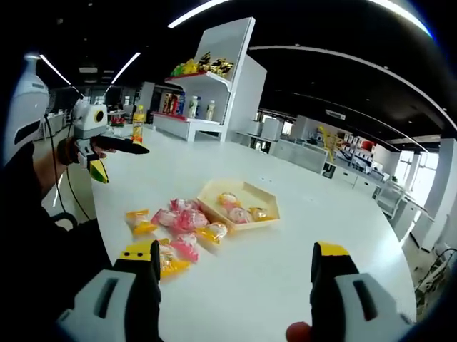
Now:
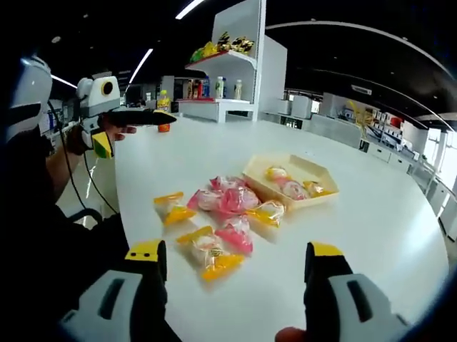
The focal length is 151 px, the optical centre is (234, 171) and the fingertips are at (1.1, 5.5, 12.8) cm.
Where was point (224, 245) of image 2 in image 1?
[176, 253]
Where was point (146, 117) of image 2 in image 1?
[126, 145]
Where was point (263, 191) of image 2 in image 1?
[212, 214]
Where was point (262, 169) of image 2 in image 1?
[216, 194]
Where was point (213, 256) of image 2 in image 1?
[168, 260]
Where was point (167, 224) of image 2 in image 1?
[135, 234]
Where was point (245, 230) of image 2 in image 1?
[193, 244]
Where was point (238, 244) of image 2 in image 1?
[187, 253]
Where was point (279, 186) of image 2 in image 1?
[226, 210]
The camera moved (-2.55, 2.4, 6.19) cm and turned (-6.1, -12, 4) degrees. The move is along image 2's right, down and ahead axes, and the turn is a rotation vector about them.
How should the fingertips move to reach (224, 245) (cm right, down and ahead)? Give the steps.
Match in image 1: (176, 253)
Lens distortion: too large to triangulate
Depth by eye ≈ 17.2 cm
Right of the camera ≈ -1.3 cm
Down from the camera ≈ 9.2 cm
From the fingertips = (right, down, depth) − fingertips = (-1.3, 9.2, 17.2) − (1.1, 5.5, 12.8) = (-2.4, 3.7, 4.4) cm
Between the fingers? no
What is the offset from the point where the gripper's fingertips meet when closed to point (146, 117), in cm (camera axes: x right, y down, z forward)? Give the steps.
Match in image 1: (126, 145)
Lens distortion: too large to triangulate
Depth by eye ≈ 22.6 cm
Right of the camera ≈ -16.1 cm
Down from the camera ≈ -9.9 cm
From the fingertips = (right, down, depth) − fingertips = (-16.1, -9.9, 22.6) − (1.1, 5.5, 12.8) = (-17.2, -15.4, 9.8) cm
Between the fingers? no
